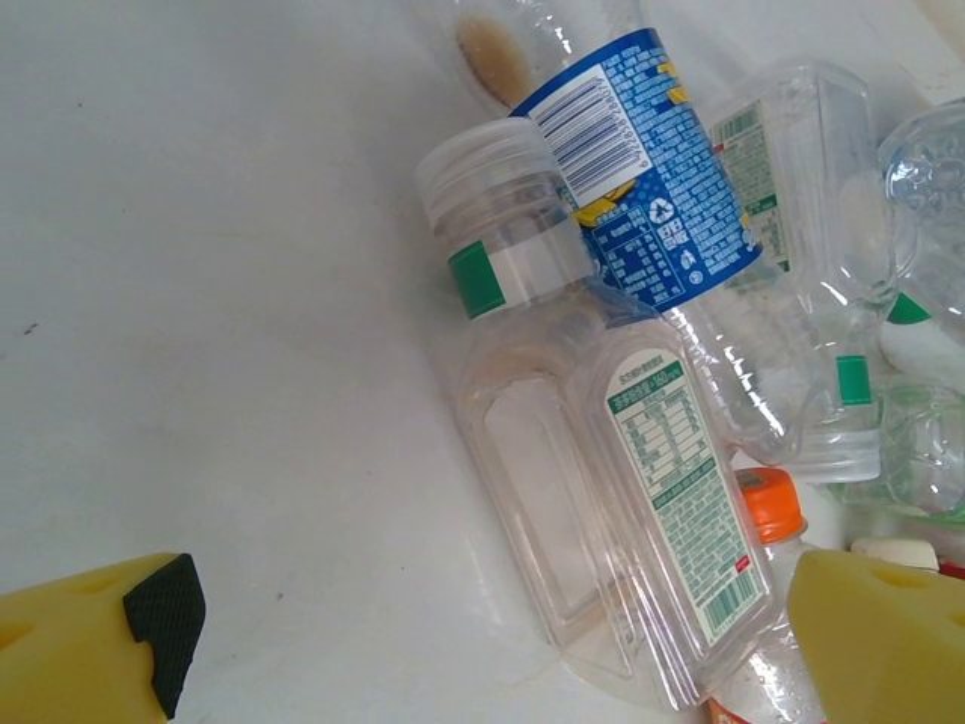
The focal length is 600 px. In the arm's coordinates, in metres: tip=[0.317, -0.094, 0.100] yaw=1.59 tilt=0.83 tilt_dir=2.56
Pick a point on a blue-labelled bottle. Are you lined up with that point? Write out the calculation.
Blue-labelled bottle: pixel (641, 168)
Where the gripper would land if lowered straight down: (335, 542)
Offset right in the picture ≈ 0.068 m
Offset up in the picture ≈ 0.104 m
Picture right, in the arm's axes = (cos(yaw), sin(yaw)) = (cos(1.59), sin(1.59)) = (-0.019, 1.000)
Picture up, in the arm's axes = (-sin(yaw), cos(yaw)) = (-1.000, -0.019)
Move = offset right × picture right + offset up × picture up = 0.068 × (-0.019, 1.000) + 0.104 × (-1.000, -0.019) = (-0.105, 0.066) m
Goal = tip + move = (0.317, -0.094) + (-0.105, 0.066) = (0.212, -0.028) m
Length of the move = √((-0.105)² + 0.066²) = 0.124 m
Lined up (within 0.02 m)? 0.124 ≥ 0.02, so no
